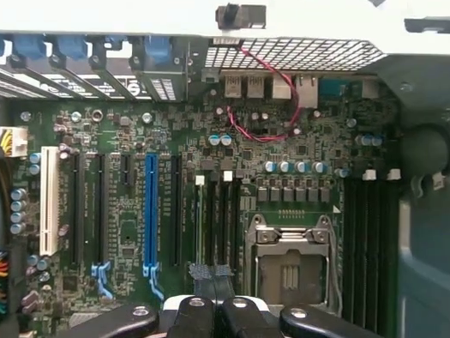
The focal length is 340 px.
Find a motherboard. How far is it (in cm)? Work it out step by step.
Location: (140, 192)
Opposite edges: (12, 219), (344, 189)
Size in the image = sqrt((344 - 12)^2 + (219 - 189)^2) = 333 px
Actual size ≈ 27.5 cm
Depth = focal length * actual size / size in the image = 340 * 27.5 / 333 = 28.1 cm
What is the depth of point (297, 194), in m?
0.278
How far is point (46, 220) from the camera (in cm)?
26.7
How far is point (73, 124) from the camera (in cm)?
28.1
